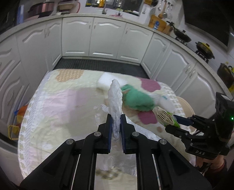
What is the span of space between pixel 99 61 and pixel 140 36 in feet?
2.50

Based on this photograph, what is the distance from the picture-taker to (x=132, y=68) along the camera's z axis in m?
1.45

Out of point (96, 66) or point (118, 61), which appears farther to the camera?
point (118, 61)

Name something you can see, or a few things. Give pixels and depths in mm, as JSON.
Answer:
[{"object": "table", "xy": [58, 102], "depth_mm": 219}, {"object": "white plastic bag", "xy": [115, 96], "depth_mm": 121}]

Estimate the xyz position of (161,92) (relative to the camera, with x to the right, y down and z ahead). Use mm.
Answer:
(199, -13, 353)

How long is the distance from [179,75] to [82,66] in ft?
4.07

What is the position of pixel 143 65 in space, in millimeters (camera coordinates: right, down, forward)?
(483, -531, 1452)

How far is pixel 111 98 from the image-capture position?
12.1cm

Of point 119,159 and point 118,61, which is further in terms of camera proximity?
point 118,61

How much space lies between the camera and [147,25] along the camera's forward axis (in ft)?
3.84

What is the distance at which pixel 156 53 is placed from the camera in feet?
3.62

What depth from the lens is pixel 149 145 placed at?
63mm

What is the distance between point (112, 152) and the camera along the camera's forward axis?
116 mm

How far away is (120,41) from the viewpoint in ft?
3.87

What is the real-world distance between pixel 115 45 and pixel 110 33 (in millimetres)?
207

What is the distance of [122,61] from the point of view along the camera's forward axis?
147.6 centimetres

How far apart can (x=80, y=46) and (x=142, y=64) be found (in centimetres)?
108.3

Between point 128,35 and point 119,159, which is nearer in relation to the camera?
point 119,159
